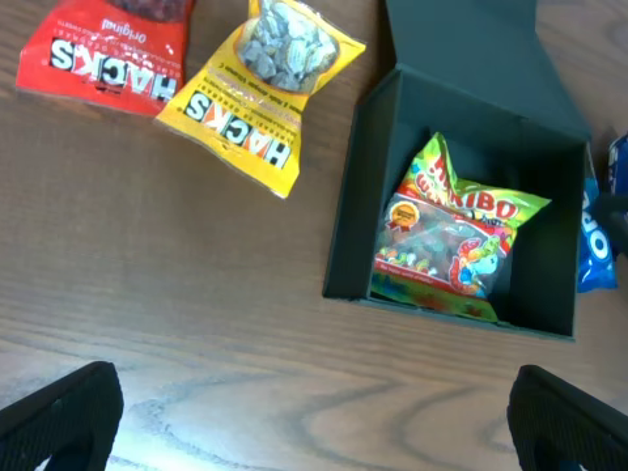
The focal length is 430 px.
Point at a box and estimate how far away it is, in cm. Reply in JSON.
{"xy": [472, 87], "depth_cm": 34.8}
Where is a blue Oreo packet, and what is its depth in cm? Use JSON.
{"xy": [598, 276], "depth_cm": 43.2}
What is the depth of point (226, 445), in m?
0.330
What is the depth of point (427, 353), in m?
0.394
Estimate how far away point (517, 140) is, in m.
0.397
